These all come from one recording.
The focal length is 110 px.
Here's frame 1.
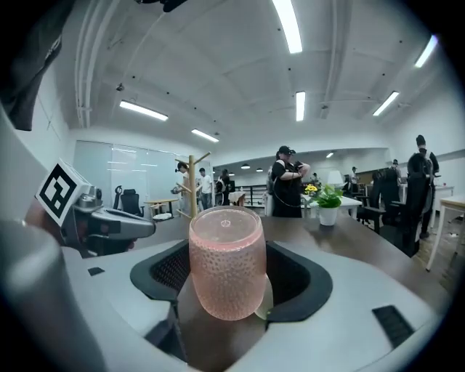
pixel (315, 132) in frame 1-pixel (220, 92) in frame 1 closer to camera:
pixel (220, 92) in frame 1
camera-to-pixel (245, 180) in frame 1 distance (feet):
21
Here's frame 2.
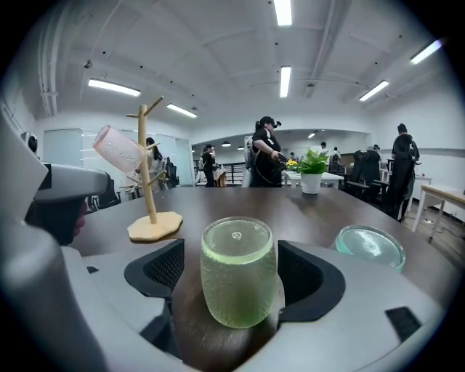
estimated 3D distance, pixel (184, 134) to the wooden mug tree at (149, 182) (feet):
17
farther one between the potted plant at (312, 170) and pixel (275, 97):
pixel (275, 97)
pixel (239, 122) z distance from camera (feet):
13
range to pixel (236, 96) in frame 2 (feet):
11
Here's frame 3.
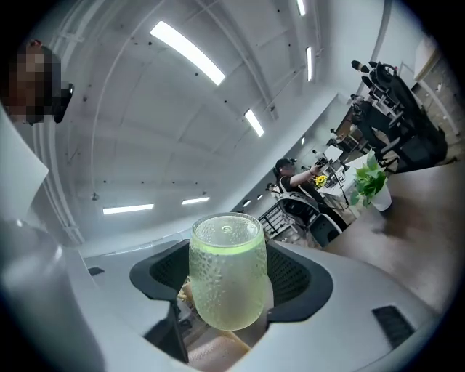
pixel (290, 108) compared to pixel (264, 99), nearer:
pixel (264, 99)
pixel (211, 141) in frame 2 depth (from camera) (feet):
16
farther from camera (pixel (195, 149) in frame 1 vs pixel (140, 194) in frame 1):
pixel (195, 149) in frame 1
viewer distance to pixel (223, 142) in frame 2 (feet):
18
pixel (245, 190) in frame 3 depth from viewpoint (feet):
15
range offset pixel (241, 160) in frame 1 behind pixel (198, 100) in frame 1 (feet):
7
